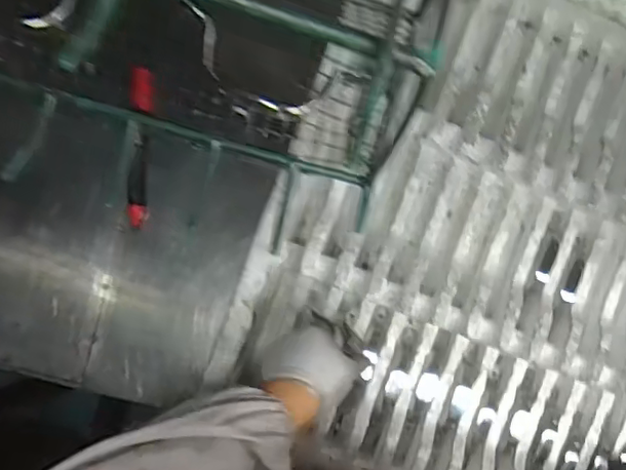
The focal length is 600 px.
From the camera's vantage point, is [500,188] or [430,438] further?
[500,188]

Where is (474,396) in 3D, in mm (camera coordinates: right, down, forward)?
(164, 164, 573)

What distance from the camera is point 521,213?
0.624 m

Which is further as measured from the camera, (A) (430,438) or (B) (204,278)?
(B) (204,278)

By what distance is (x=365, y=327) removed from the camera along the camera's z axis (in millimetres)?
591

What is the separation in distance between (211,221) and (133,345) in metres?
0.154

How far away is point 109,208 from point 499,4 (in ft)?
1.483

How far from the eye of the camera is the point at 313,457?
553mm

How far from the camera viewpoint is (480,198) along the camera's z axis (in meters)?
0.598

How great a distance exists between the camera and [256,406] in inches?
16.83

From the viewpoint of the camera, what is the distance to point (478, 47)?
0.637 meters

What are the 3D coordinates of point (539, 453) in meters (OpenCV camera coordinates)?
(0.231, 0.224, 0.558)

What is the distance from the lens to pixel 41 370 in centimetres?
67.7

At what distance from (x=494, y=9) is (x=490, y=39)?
2.8 cm

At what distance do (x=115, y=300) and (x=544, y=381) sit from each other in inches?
17.93

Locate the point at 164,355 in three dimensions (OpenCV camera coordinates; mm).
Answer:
(-150, 132, 667)

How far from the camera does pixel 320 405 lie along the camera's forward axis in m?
0.460

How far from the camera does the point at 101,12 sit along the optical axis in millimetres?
229

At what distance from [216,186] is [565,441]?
1.479 ft

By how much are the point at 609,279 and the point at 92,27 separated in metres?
0.531
